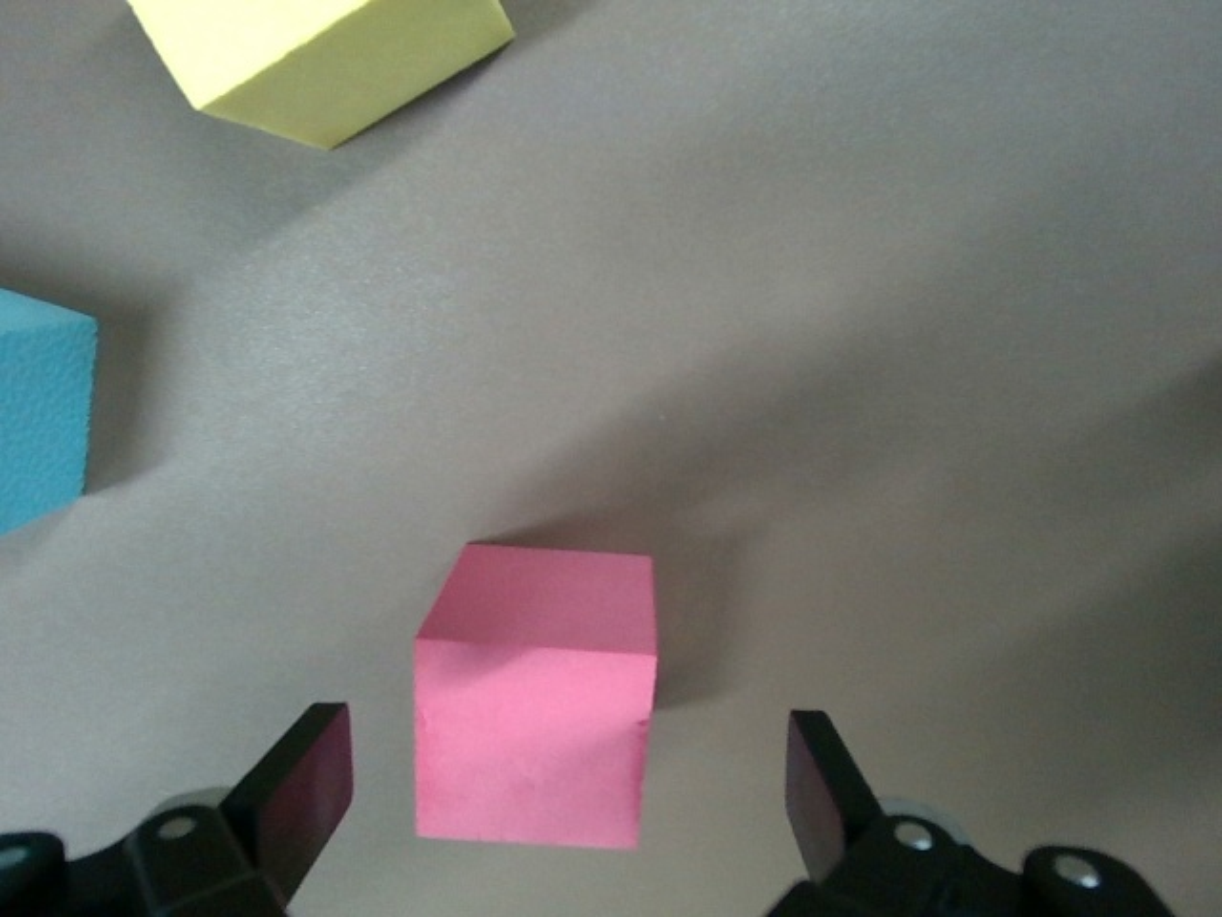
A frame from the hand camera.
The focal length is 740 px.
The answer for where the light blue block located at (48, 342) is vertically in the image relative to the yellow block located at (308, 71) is down.
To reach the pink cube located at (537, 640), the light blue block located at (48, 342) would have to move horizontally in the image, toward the right.
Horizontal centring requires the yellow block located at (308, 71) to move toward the right.
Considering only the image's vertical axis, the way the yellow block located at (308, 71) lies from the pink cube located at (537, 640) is up.
